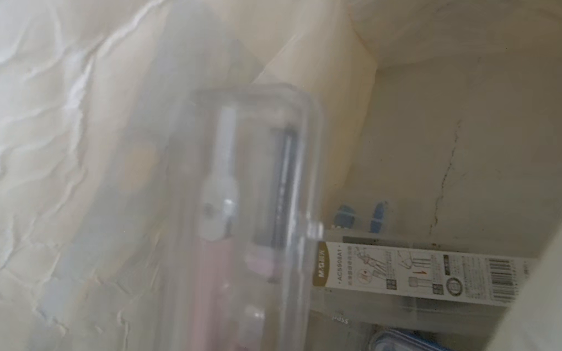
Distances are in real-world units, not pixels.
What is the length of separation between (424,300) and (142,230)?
6.74 inches

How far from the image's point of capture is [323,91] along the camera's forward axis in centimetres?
20.5

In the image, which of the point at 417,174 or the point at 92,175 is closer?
the point at 92,175

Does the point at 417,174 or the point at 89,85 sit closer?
the point at 89,85

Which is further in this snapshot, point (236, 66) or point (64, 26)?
point (236, 66)

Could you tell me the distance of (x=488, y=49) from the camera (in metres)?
0.242

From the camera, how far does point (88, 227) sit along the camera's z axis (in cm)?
10.1

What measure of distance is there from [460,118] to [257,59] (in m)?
0.168

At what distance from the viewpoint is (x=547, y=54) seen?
0.235m

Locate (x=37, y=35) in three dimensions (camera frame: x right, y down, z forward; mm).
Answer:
(-49, -26, 66)

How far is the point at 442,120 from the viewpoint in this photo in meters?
0.266

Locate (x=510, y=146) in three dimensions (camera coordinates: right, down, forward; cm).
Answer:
(12.7, -1.6, 24.8)

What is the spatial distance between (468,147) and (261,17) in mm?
176

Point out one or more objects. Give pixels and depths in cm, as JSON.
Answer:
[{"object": "white barcode label", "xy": [419, 274], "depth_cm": 22.9}]

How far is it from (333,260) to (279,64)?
0.116 metres

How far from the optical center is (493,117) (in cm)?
25.3

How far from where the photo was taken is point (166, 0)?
0.295ft

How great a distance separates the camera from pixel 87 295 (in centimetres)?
11.3
